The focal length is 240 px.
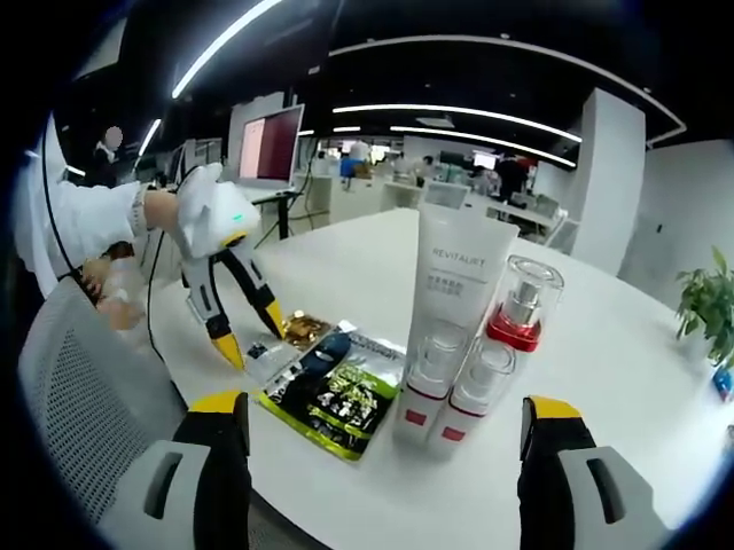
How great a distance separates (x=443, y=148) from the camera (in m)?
4.388

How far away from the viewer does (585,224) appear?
1905mm

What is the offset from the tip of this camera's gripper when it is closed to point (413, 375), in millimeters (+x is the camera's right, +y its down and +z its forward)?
(9, 2, 20)

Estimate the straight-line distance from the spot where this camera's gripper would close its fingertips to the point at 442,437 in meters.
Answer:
0.069

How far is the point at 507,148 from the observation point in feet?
13.070

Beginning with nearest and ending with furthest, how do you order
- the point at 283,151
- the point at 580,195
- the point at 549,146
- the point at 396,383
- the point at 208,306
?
the point at 208,306
the point at 396,383
the point at 283,151
the point at 580,195
the point at 549,146

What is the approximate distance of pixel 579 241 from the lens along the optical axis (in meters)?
2.013

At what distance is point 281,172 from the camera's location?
587mm

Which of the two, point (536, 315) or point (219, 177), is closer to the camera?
point (536, 315)

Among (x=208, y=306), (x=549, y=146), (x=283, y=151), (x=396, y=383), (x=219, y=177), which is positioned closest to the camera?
(x=219, y=177)

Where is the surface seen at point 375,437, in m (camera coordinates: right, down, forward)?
(-0.005, 0.135, 0.188)

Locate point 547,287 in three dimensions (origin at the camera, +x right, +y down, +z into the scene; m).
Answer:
(0.098, 0.000, 0.119)

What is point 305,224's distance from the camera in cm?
337.2

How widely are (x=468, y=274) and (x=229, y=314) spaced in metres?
0.336

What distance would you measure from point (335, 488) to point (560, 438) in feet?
0.548

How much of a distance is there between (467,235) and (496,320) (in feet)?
0.186

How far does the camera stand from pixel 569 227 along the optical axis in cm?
144.3

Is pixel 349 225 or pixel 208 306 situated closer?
pixel 208 306

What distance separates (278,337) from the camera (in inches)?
11.09

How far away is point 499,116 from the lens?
11.092ft

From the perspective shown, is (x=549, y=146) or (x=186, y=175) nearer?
(x=186, y=175)

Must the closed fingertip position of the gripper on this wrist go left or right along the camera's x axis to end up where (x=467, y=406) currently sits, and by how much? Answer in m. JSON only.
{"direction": "right", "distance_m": 0.041}

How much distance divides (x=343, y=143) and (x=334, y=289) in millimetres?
5159

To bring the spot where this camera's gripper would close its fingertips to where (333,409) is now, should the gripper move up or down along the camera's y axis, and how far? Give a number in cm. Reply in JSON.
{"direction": "down", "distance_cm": 6.2}

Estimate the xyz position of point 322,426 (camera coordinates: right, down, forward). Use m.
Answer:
(-0.053, 0.127, 0.189)

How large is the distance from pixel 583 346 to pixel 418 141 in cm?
531.0
